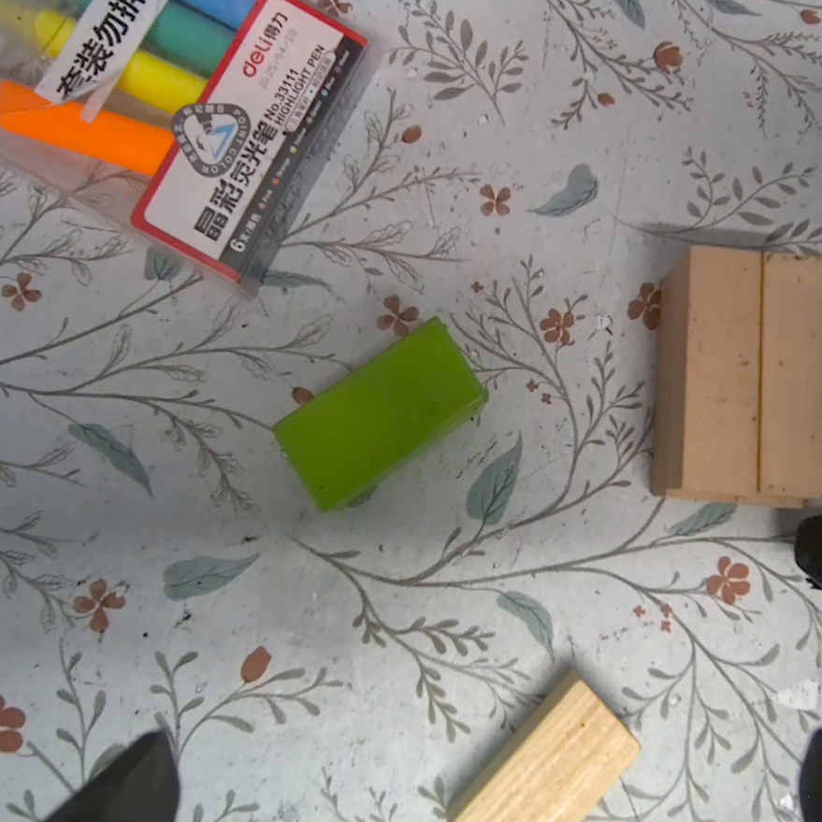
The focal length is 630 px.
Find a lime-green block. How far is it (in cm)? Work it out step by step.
Position in the image: (408, 398)
Edge pixels: (297, 473), (466, 359)
Size in the image = sqrt((466 - 297)^2 + (473 - 359)^2) = 204 px
Physical size ≈ 6.1 cm
Depth = focal length * physical size / size in the image = 630 * 6.1 / 204 = 18.8 cm
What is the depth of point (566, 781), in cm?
20.0
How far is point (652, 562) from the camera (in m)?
0.223
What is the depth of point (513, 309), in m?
0.231
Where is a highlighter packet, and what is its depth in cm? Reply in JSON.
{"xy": [90, 48], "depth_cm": 21.0}
